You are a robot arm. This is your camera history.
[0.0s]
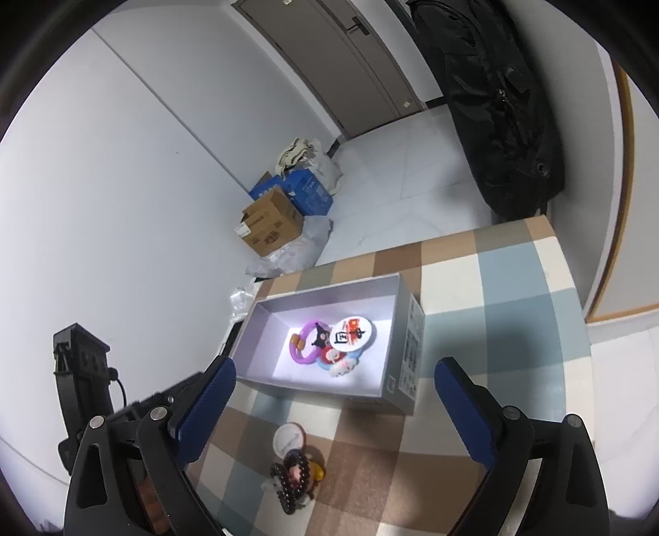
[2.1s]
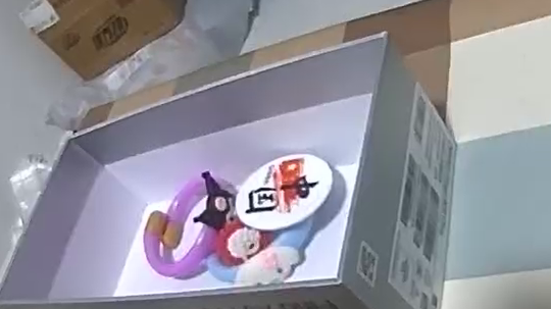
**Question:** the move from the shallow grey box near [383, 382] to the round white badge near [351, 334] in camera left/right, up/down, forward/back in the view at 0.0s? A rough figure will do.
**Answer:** Left: 0.01 meters, up: 0.01 meters, forward: 0.10 meters.

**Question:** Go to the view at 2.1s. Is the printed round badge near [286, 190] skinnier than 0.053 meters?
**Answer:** Yes.

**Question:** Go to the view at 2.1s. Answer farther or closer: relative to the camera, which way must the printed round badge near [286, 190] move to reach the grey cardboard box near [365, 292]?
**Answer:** Closer.

